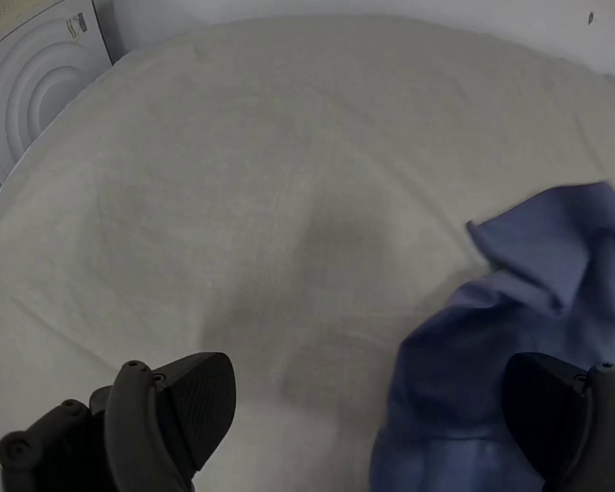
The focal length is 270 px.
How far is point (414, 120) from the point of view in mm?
204

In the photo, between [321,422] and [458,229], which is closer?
[321,422]

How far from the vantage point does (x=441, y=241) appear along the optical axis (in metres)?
0.141

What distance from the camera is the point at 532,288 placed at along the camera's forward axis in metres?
0.089

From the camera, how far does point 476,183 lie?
6.28 inches

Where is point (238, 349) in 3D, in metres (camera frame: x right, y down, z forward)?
(-0.036, 0.051, 0.129)

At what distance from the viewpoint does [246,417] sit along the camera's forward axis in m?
0.111

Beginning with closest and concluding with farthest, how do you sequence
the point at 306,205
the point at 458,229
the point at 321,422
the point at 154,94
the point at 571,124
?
the point at 321,422 → the point at 458,229 → the point at 306,205 → the point at 571,124 → the point at 154,94

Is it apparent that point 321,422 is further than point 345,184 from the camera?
No

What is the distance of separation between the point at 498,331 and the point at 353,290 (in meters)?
0.072

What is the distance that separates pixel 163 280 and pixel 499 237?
0.670ft

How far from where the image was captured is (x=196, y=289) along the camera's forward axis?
0.149 m

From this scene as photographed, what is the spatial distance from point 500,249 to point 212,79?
1.217 feet

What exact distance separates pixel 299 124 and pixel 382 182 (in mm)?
96

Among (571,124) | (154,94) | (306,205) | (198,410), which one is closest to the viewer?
(198,410)

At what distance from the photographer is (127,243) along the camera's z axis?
175 millimetres

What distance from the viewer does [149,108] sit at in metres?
0.290

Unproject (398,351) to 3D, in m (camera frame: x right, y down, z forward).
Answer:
(0.040, 0.050, 0.114)

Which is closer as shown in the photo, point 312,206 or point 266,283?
point 266,283

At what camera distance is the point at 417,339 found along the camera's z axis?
0.368ft

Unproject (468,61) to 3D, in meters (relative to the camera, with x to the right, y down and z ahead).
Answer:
(0.229, -0.279, 0.289)

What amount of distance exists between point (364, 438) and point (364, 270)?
0.275 ft

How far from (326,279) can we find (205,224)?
89 mm
